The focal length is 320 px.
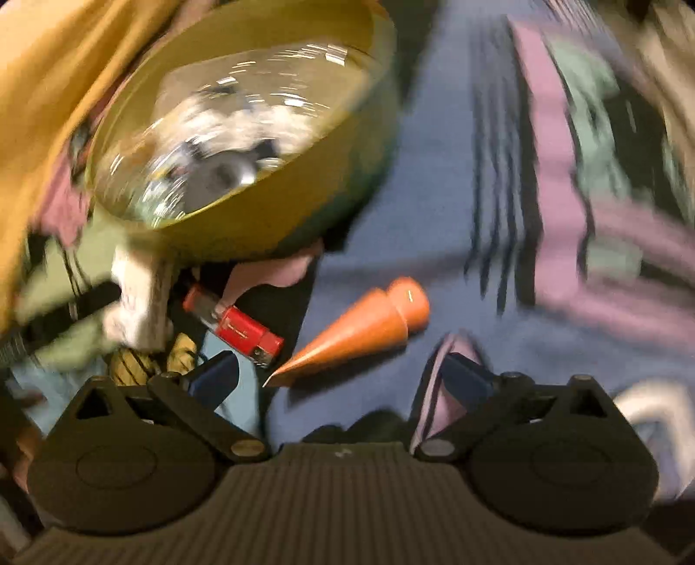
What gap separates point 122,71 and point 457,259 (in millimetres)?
588

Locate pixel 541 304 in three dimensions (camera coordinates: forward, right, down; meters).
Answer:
(0.163, 0.116, 0.016)

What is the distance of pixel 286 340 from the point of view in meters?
0.204

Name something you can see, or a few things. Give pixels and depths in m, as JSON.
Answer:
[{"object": "tin", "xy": [278, 226], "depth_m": 0.189}, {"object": "tissue pack", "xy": [139, 300], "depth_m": 0.205}, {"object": "orange cone", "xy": [361, 330], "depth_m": 0.157}, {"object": "red lighter", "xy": [237, 326], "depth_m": 0.208}]

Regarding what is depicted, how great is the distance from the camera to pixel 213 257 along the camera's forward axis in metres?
0.204

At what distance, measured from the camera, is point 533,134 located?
0.655 feet

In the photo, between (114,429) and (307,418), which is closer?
(114,429)

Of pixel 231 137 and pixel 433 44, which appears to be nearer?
pixel 231 137

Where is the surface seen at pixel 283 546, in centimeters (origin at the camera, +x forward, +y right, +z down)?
(3.3, -0.8, 3.8)

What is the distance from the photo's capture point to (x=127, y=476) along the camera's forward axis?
0.040m

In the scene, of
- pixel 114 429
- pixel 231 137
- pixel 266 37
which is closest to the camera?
pixel 114 429

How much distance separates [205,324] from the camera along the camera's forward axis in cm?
21.9

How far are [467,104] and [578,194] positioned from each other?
0.373ft

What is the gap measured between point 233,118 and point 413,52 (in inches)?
7.29

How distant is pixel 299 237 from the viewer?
0.209 m

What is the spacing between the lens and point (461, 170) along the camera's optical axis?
20.8cm

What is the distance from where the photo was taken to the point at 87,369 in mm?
232

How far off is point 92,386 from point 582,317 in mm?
234
